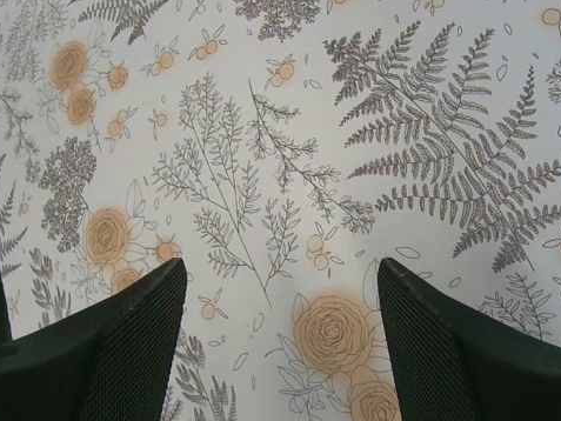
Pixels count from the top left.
**how far away is the point at (509, 55) from the camera in this shot
Tell me briefly.**
0.223 m from the camera.

**Tell which is farther away: the point at (166, 325) or the point at (547, 201). Tell me briefly.**
The point at (547, 201) is more distant.

**Assess if the point at (102, 64) is at a larger distance from the camera than the point at (273, 53). (Y/N)**
Y.

**What depth does the camera see the point at (24, 212) at? Tell me briefly.**
I'd say 0.358 m.

**is the point at (77, 29) further away than 0.2 m from cam
(Y/N)**
Y.

